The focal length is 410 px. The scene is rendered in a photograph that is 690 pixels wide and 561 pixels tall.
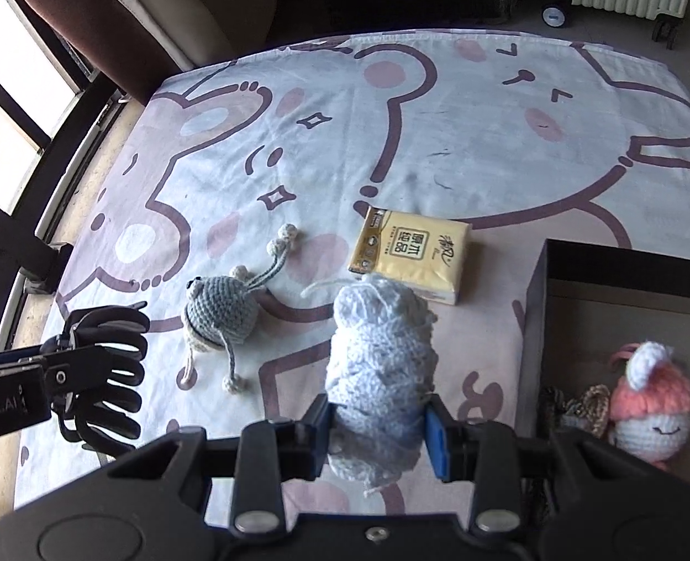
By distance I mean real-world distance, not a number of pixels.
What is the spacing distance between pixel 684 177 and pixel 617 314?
17.1 cm

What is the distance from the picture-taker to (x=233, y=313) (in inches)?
10.51

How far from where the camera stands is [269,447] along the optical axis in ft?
0.262

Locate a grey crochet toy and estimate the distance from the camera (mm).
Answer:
[221,314], 264 mm

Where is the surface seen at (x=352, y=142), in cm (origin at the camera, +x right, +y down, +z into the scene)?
(0.5, -12.7, 36.4)

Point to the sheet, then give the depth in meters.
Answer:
[483,140], 0.331 meters

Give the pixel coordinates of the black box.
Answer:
(536, 317)

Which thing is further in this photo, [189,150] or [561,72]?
[189,150]

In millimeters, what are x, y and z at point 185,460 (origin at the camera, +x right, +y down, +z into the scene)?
(-33, 35, 72)

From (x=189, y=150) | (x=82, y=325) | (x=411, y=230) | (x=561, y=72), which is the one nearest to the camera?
(x=82, y=325)

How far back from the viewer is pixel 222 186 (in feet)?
1.257

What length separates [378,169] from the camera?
34.1 cm

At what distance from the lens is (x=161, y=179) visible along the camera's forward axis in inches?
16.66

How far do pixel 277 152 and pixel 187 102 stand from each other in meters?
0.208

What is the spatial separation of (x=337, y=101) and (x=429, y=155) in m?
0.129

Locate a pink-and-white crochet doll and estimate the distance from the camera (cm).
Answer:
(649, 405), 15.8 cm

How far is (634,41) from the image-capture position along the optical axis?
600mm

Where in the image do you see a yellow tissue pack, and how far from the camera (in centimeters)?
(411, 262), 26.5 centimeters

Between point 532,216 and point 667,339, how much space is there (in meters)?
0.138

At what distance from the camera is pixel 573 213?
0.916 ft

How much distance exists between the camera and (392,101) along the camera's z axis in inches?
14.95
